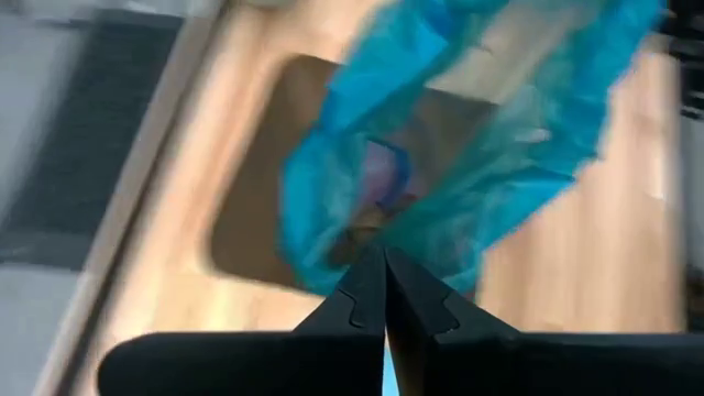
* **far object point (x=219, y=290) vs point (x=156, y=373):** Point (x=219, y=290)
* **camera range to point (x=648, y=263):** 48 cm
* **depth of point (x=112, y=342):** 45 cm
* **est. distance point (x=219, y=290) to point (x=648, y=263):** 58 cm
* **depth at point (x=660, y=229):** 50 cm
* **point (x=209, y=303) camera distance:** 46 cm
